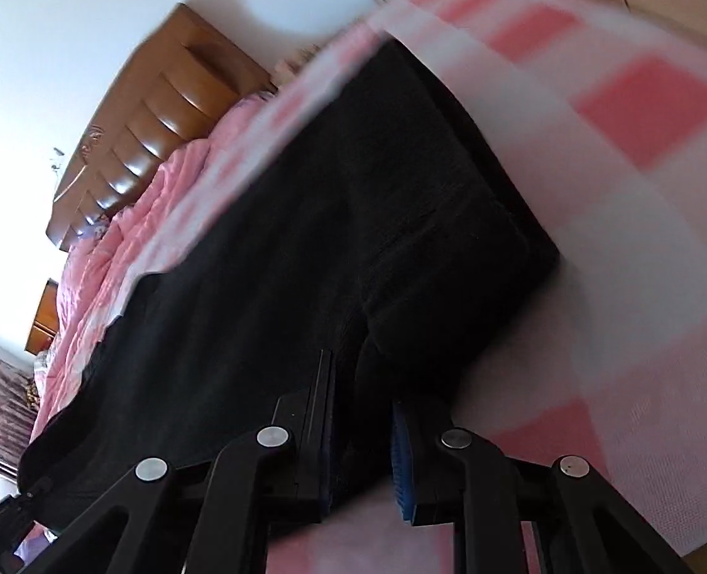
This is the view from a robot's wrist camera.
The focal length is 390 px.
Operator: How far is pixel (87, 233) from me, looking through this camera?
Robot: It's 5.8 ft away.
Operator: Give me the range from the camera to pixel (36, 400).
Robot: Depth: 10.0 ft.
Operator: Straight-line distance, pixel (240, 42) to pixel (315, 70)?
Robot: They're about 4.6 ft apart.
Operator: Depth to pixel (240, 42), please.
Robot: I'd estimate 4.8 ft.
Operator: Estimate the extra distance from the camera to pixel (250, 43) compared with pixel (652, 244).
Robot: Looks like 4.5 ft.
